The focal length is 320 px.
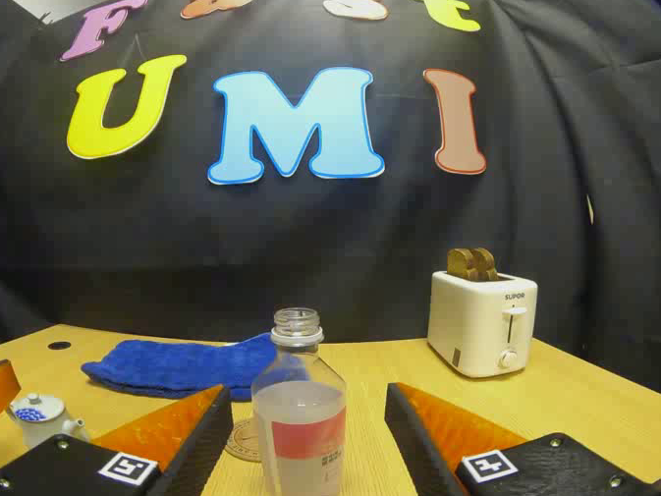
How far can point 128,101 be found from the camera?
59.2cm

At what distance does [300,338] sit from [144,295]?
592mm

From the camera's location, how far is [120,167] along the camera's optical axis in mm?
596

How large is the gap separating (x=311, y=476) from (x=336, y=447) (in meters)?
0.03

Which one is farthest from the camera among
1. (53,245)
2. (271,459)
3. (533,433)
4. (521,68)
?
(521,68)

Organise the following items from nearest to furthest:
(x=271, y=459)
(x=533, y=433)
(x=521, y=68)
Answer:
(x=271, y=459), (x=533, y=433), (x=521, y=68)

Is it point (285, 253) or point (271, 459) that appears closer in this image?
point (271, 459)

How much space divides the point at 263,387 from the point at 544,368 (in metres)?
0.44

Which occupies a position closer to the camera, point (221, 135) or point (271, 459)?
point (271, 459)

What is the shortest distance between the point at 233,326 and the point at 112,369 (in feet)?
0.94

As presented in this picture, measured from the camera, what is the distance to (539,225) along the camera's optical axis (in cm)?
63.1

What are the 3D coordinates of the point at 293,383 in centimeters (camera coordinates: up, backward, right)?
(-8.4, -15.6, -1.9)

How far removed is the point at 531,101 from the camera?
63.2 centimetres

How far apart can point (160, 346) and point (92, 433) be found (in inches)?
10.03

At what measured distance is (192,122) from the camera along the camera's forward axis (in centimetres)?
60.1

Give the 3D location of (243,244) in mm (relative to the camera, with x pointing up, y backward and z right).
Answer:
(9, -608, -173)

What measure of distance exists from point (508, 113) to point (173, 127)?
79.9 centimetres

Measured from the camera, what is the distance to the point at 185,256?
0.60 metres

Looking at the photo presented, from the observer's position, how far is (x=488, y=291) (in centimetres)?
36.8

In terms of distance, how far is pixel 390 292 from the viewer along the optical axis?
617 millimetres

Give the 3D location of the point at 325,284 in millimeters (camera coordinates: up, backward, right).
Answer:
(-81, -613, -9)

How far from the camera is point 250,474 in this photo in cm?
20.6

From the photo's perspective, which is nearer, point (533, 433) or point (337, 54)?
point (533, 433)
